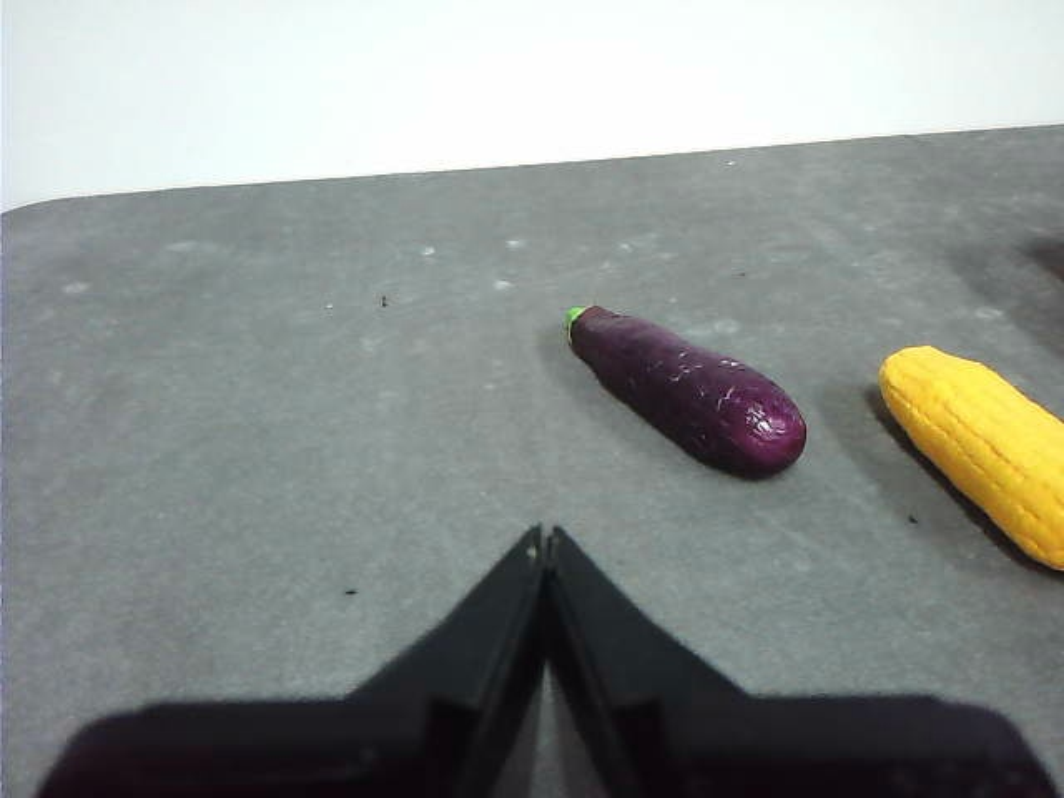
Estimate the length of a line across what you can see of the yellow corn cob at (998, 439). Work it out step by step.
Real size ≈ 4.4 cm
Endpoints: (953, 486), (1034, 402)
Size in the image = √((1034 − 953)² + (486 − 402)²) = 117 px
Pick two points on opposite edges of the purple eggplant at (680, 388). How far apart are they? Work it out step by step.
Real size ≈ 4.2 cm
Endpoints: (660, 430), (702, 347)
Size in the image = √((702 − 660)² + (430 − 347)²) = 93 px
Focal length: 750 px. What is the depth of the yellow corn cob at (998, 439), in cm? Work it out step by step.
Depth = focal length × real size / size in the image = 750 × 4.4 / 117 = 28.2 cm
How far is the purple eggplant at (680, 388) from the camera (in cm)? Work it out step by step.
Depth = focal length × real size / size in the image = 750 × 4.2 / 93 = 33.9 cm
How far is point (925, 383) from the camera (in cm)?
32.4
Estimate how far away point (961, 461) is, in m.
0.30
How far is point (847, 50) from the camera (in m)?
0.69
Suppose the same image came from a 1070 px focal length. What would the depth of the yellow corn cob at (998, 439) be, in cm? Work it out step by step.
Depth = focal length × real size / size in the image = 1070 × 4.4 / 117 = 40.2 cm
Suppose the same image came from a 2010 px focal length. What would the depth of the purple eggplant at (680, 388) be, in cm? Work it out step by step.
Depth = focal length × real size / size in the image = 2010 × 4.2 / 93 = 90.8 cm
